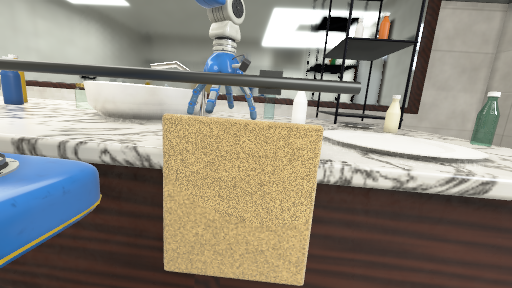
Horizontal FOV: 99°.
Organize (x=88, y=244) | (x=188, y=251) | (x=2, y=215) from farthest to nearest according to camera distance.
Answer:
1. (x=88, y=244)
2. (x=188, y=251)
3. (x=2, y=215)

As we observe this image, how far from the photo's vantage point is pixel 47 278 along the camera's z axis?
25.23 inches

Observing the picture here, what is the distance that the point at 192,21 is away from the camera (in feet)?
5.870

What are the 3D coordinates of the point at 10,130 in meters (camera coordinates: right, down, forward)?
(-0.567, -0.031, 0.509)

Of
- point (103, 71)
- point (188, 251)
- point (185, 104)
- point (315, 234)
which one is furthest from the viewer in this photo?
point (185, 104)

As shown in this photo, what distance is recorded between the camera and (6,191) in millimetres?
216

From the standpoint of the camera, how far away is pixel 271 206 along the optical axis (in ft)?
1.493

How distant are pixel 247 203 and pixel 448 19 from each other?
2198 millimetres

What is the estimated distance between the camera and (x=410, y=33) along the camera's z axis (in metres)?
1.705

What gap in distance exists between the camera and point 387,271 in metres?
0.567

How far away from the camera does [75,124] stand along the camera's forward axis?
2.154 ft

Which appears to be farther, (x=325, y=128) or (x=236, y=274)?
(x=325, y=128)

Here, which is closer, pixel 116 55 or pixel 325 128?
pixel 325 128

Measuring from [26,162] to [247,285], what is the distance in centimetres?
55.3

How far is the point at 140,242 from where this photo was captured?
598 millimetres

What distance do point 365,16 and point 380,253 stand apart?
5.850 ft

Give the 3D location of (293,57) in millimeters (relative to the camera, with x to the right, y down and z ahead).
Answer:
(305, -703, 1792)

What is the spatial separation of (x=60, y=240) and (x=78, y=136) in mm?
339

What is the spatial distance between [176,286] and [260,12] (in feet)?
6.056

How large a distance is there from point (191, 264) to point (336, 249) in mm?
358

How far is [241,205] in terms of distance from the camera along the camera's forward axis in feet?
1.506

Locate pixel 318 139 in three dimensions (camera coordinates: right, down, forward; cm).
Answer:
(12.0, -0.9, 42.3)

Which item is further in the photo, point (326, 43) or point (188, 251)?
point (326, 43)
